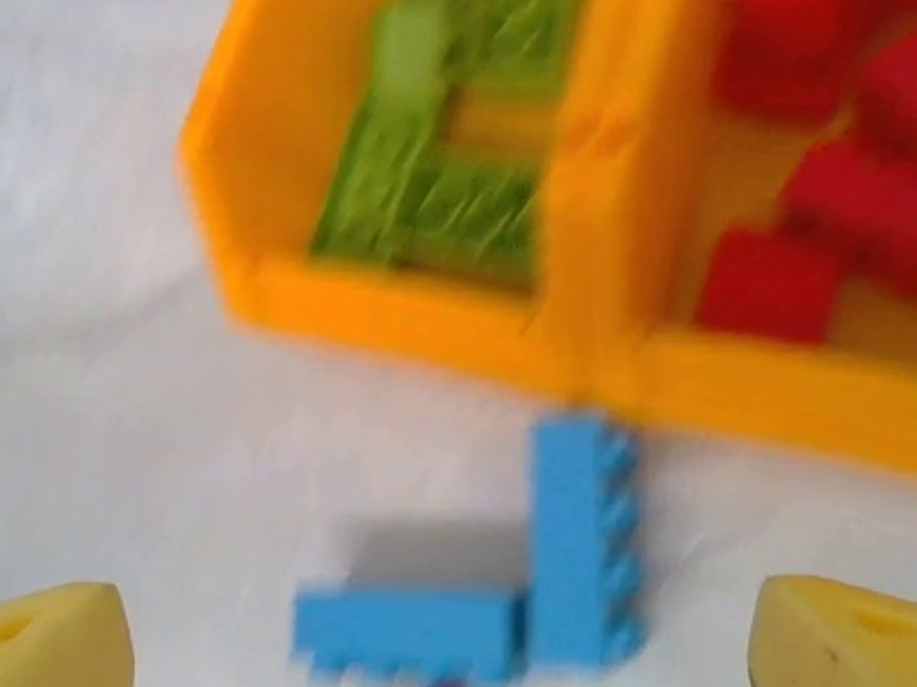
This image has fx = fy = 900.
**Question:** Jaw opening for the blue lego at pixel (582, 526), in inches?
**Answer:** about 1.1 in

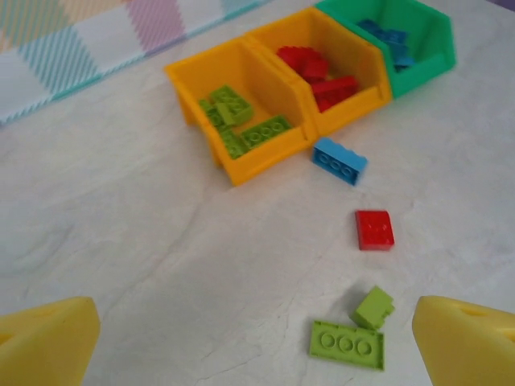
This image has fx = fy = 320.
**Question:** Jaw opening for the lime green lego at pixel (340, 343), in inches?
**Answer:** about 1.2 in

